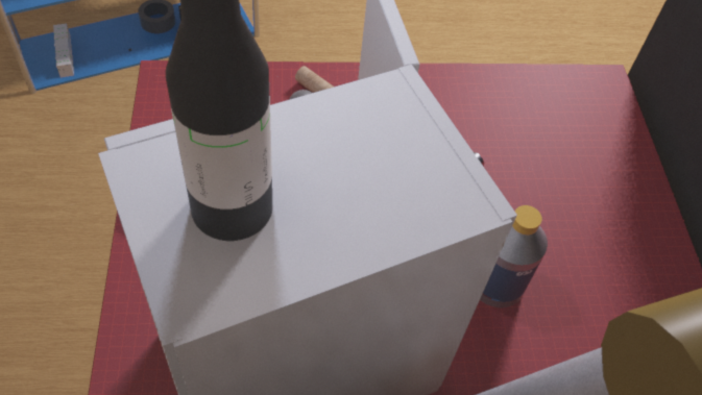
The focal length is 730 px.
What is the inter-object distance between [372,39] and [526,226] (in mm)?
256

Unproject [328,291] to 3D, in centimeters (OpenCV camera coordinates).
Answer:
(-1.6, 6.5, 50.6)

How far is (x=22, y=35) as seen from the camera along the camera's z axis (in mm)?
2298

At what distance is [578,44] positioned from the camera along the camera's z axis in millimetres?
2452

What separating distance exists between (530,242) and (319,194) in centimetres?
33.6

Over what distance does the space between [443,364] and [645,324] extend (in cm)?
50.4

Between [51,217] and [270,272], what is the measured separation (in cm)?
158.1

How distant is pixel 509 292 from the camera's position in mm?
859

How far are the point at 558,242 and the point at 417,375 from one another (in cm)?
31.3

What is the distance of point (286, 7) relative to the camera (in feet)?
8.072

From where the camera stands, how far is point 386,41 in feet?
2.249

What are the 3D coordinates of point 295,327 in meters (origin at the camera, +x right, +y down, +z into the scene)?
(-0.040, 0.094, 0.529)

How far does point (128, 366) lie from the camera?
0.814 meters

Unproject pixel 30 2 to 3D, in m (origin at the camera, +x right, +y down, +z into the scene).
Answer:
(-0.859, -0.523, 1.960)

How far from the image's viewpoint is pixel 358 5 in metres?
2.492

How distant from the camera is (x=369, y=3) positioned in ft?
2.382

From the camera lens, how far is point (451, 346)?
2.360 feet
